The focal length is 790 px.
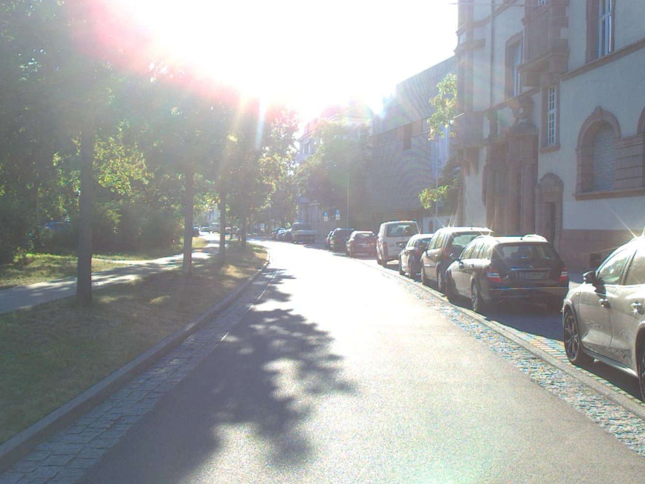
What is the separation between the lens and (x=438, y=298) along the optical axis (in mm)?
18947

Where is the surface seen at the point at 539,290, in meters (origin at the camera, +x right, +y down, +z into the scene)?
(4.08, 0.87, 14.72)

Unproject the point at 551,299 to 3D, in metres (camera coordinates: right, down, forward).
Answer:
(4.58, 1.10, 15.69)

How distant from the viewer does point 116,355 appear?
9143mm

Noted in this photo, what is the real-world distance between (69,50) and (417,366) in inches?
278

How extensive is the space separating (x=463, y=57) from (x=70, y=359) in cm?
3246

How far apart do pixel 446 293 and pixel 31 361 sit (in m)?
13.1

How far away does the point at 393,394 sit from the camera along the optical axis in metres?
7.32

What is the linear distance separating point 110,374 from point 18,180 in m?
19.9

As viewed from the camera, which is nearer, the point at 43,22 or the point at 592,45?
the point at 43,22

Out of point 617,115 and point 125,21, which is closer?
point 125,21

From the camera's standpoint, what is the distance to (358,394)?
7.24 metres

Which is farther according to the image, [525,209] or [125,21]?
[525,209]

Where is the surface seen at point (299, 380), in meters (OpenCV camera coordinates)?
(-0.22, 1.34, 8.06)

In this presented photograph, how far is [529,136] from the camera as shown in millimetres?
30583

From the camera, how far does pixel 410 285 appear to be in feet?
75.6

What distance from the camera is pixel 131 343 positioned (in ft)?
32.6

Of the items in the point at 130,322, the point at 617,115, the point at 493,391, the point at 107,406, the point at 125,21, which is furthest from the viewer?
the point at 617,115

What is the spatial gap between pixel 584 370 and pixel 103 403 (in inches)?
209

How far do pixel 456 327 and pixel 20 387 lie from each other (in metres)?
7.52

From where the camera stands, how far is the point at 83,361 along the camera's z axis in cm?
856

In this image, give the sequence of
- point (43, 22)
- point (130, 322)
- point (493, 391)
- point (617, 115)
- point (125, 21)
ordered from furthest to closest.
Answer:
point (617, 115) > point (43, 22) > point (130, 322) > point (125, 21) > point (493, 391)

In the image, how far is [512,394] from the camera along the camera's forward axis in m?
7.53
